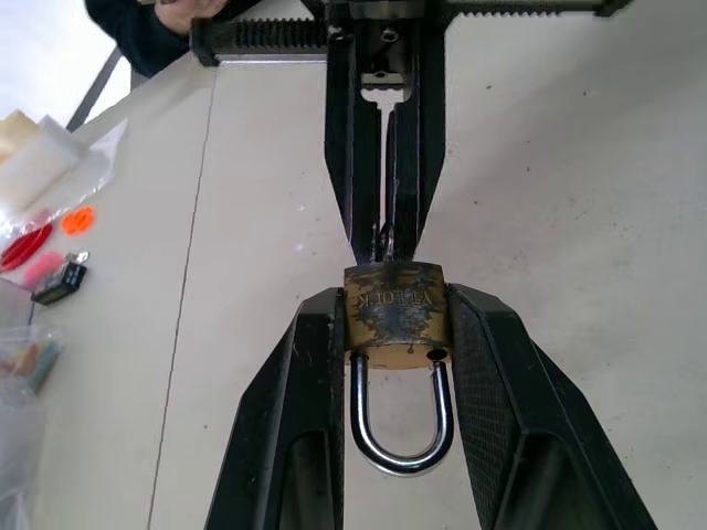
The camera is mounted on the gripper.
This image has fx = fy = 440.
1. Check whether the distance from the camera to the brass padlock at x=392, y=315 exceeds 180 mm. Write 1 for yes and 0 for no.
0
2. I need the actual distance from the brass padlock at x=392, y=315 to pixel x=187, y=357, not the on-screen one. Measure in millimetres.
219 mm.
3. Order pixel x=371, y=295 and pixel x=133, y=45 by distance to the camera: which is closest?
Pixel x=371, y=295.
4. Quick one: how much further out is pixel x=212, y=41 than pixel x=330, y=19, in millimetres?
21 mm.
